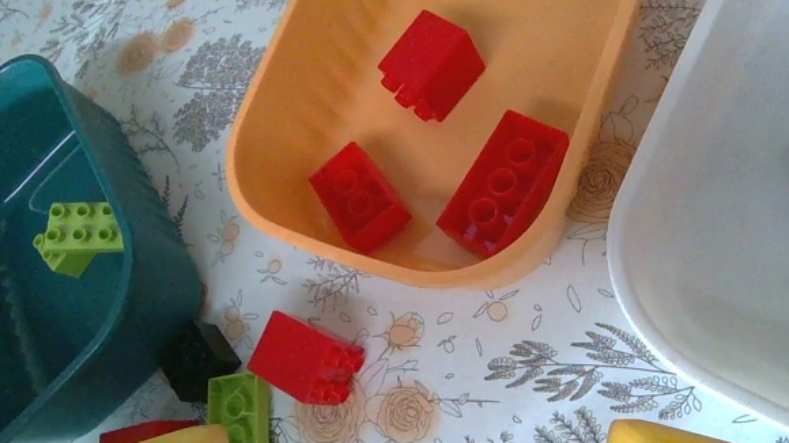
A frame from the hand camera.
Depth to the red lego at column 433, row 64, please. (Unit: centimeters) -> Depth: 25.7 centimeters.
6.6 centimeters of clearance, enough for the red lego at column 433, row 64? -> yes
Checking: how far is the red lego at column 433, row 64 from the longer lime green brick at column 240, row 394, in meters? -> Roughly 0.193 meters.
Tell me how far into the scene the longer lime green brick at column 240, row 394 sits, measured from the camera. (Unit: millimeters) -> Around 274 millimeters.
